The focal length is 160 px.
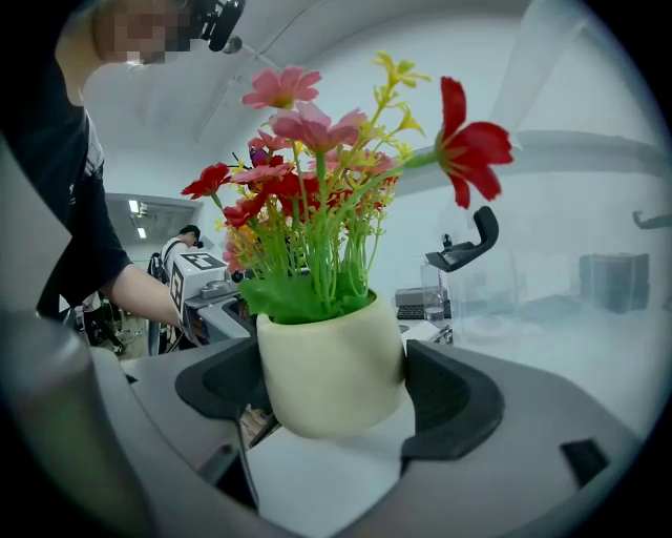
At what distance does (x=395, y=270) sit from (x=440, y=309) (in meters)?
0.46

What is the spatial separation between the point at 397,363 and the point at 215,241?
2.58 meters

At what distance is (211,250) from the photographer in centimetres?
207.0

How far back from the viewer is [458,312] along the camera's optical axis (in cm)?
27.3

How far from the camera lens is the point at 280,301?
0.08m

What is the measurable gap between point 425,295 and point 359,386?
1.606 ft

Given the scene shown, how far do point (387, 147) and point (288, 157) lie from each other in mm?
806

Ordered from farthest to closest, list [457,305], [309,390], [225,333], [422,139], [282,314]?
[422,139] > [457,305] > [225,333] > [282,314] > [309,390]

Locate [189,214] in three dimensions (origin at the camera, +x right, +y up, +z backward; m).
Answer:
(-2.713, 0.945, -2.335)

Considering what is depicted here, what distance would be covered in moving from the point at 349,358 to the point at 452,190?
965mm

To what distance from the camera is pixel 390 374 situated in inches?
2.56

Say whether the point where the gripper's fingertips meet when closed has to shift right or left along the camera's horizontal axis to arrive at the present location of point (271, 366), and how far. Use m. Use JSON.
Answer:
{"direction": "left", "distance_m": 0.022}

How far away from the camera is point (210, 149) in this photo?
184.4 centimetres

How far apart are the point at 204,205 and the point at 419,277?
2.78m

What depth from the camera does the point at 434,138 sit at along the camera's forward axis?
0.56m

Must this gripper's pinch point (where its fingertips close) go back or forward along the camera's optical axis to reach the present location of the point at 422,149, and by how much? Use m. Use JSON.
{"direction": "forward", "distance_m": 0.499}

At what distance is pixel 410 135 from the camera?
62.2 centimetres

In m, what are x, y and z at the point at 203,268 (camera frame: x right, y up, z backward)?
(-0.160, -0.005, -0.165)

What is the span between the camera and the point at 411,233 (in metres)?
0.81

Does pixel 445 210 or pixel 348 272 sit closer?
pixel 348 272

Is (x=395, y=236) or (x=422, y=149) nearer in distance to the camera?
(x=422, y=149)

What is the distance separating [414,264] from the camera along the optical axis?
2.658 ft

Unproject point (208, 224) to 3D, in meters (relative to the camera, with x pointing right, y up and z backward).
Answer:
(-1.795, 0.584, -1.921)

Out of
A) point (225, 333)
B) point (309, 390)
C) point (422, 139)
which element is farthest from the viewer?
point (422, 139)

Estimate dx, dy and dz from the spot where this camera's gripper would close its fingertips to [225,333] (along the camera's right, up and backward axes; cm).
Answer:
(-8.2, -0.4, -0.4)

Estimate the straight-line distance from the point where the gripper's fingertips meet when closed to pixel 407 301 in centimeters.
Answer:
71.5

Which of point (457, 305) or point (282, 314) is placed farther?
point (457, 305)
